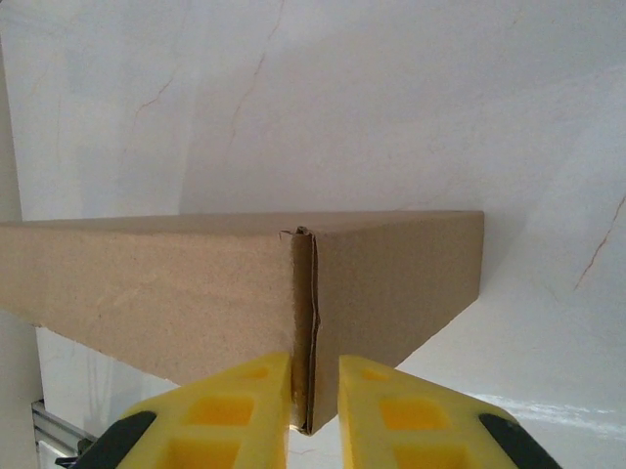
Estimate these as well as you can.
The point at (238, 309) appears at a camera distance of 10.0 cm.
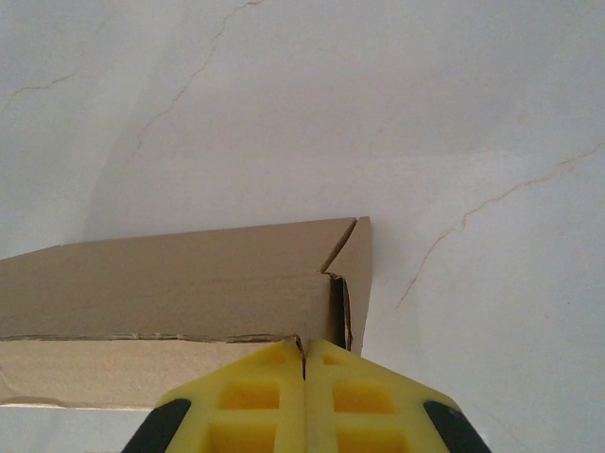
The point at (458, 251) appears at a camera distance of 27.4 cm.
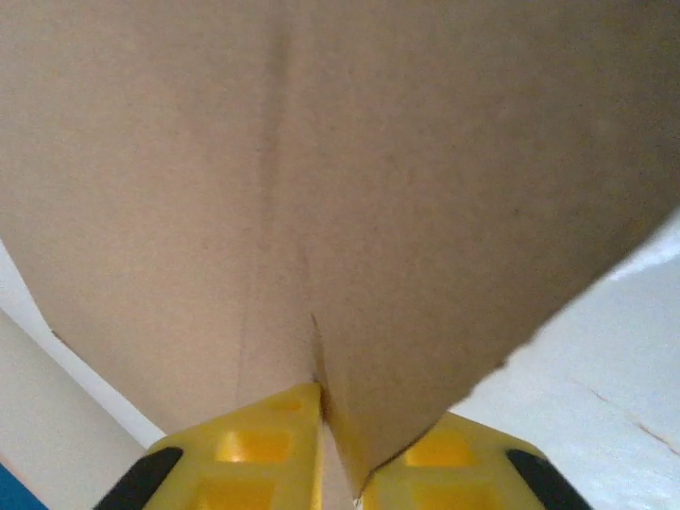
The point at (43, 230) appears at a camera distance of 19.9 cm.
